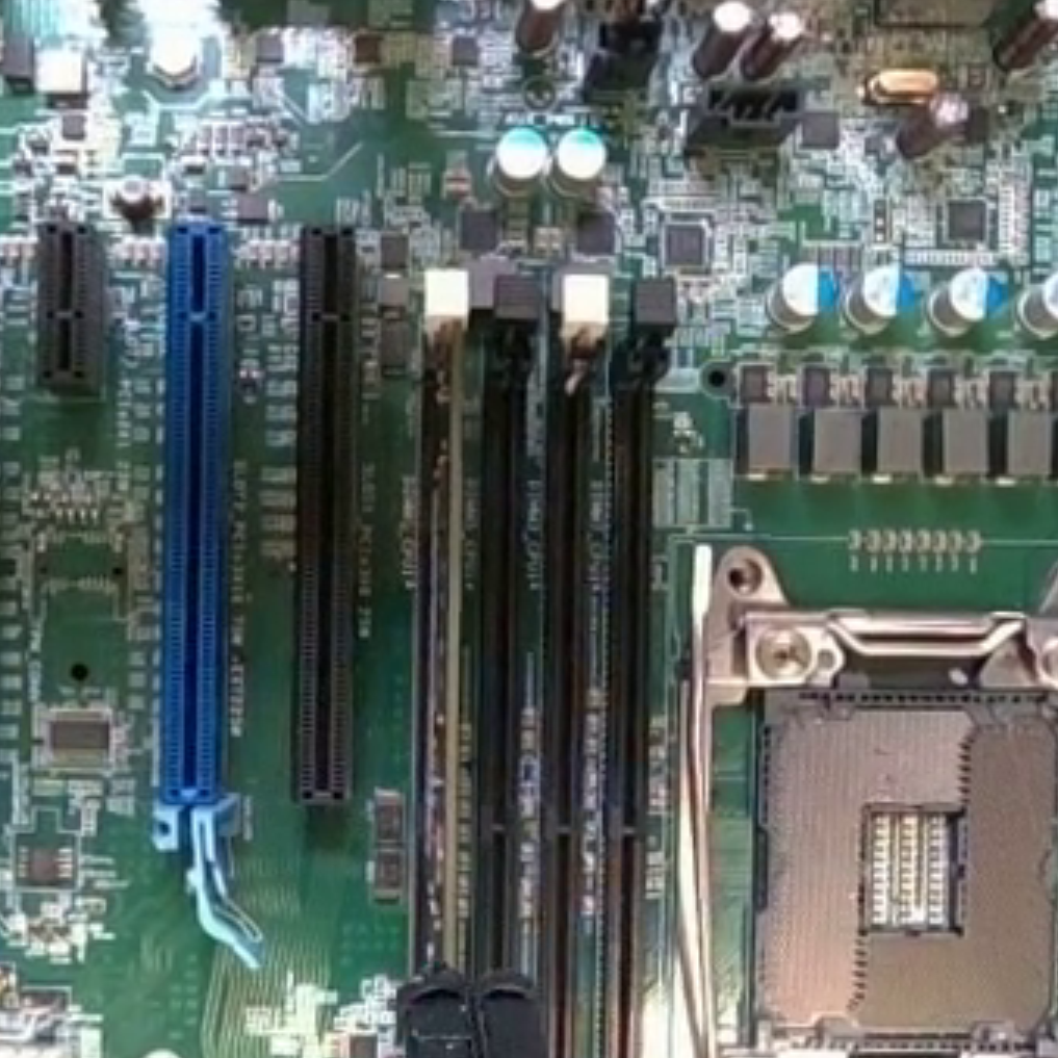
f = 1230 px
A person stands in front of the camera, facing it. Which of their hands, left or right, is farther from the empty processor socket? right
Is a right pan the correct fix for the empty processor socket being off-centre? yes
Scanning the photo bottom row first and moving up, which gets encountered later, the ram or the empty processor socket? the ram
